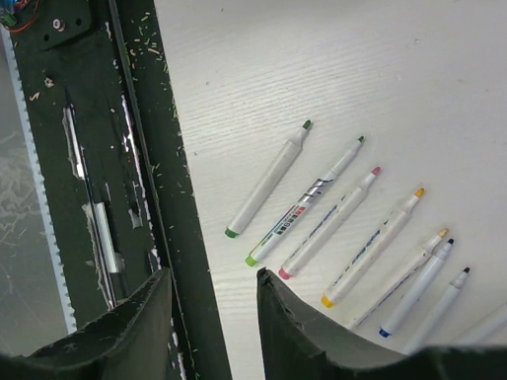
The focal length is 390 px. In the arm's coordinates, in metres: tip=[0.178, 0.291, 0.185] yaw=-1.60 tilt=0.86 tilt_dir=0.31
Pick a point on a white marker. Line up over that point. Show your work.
White marker: at (395, 220)
Spot straight below the gripper: (291, 232)
Gap right in the image ~ 0.076 m
Gap up in the image ~ 0.012 m
Image right, in the arm's axes = (cos(yaw), sin(yaw)) = (cos(-1.60), sin(-1.60)) = (-0.029, -1.000)
Image up, in the arm's axes = (-sin(yaw), cos(yaw)) = (1.000, -0.029)
Move = gap right * image right + gap up * image up = 0.076 * (-0.029, -1.000) + 0.012 * (1.000, -0.029) = (0.010, -0.076) m
Target = tip + move = (0.178, 0.291) + (0.010, -0.076) = (0.188, 0.215) m
Length of the move = sqrt(0.010**2 + (-0.076)**2) = 0.077 m
Lined up to begin with (within 0.02 m)? 0.077 >= 0.02, so no
